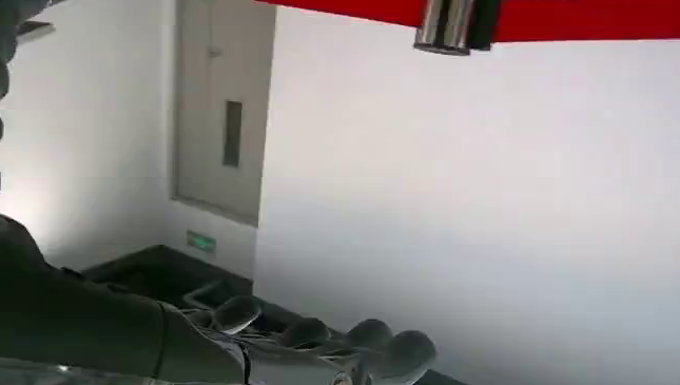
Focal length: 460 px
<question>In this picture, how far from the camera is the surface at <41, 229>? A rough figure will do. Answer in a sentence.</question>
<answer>The estimated depth of the surface at <41, 229> from the camera is 468 cm.</answer>
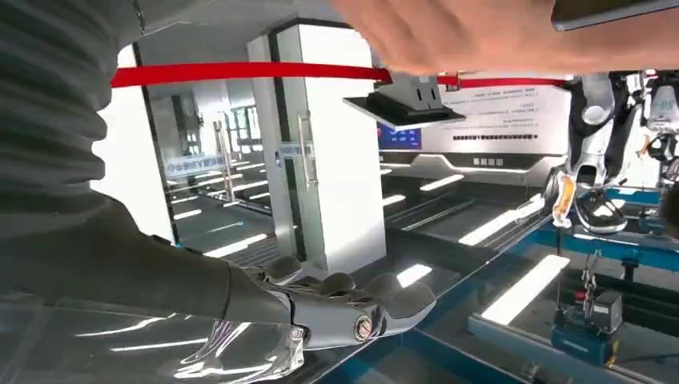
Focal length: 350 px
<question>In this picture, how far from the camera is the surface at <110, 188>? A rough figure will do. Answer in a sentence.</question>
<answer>The estimated depth of the surface at <110, 188> from the camera is 280 cm.</answer>
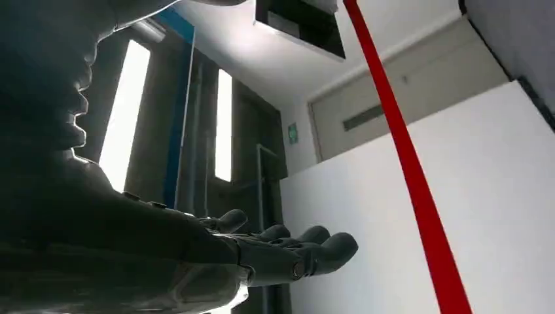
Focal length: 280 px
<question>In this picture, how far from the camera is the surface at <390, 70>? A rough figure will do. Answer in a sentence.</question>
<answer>The estimated depth of the surface at <390, 70> from the camera is 474 cm.</answer>
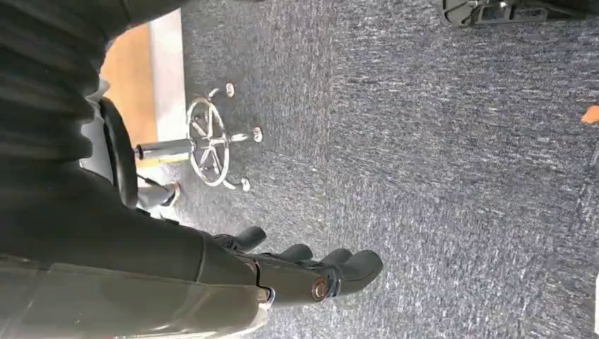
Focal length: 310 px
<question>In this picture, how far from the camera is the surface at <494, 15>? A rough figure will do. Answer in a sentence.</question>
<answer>The estimated depth of the surface at <494, 15> from the camera is 47 cm.</answer>
